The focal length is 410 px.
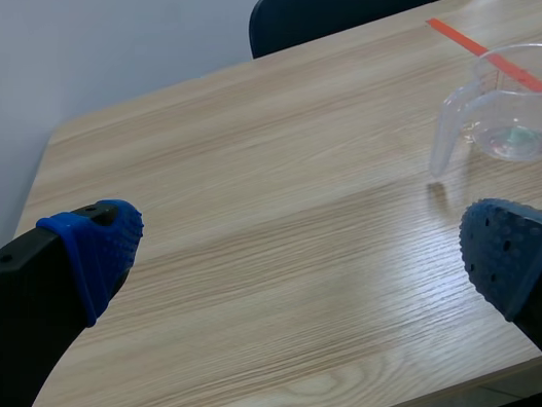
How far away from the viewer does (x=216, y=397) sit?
302 mm

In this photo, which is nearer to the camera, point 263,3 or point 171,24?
point 263,3

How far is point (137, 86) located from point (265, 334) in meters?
0.68

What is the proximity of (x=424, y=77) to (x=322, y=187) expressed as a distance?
240 millimetres

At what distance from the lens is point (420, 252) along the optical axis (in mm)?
351

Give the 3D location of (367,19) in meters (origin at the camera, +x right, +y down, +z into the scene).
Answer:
(0.178, -0.341, 0.739)

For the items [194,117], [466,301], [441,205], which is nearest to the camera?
[466,301]

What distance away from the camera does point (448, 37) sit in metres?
0.61

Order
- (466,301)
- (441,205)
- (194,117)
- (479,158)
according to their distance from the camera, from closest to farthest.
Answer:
(466,301)
(441,205)
(479,158)
(194,117)

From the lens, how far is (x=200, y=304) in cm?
36.6

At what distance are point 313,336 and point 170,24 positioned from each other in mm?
819

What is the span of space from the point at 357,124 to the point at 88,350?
1.257 feet

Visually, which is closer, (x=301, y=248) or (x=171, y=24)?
(x=301, y=248)

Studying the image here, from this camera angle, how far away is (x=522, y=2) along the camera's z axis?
633mm

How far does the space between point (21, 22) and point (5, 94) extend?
0.12 meters

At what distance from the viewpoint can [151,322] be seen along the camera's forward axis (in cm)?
36.4

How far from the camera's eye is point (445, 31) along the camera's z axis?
24.40 inches

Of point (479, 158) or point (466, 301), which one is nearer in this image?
point (466, 301)

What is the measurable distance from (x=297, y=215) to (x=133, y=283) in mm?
179

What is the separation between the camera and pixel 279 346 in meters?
0.32

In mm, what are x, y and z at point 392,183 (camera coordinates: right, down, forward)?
(125, -21, 418)

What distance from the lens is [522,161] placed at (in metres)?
0.40

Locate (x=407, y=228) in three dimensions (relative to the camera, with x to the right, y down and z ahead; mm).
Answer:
(126, 23, 372)
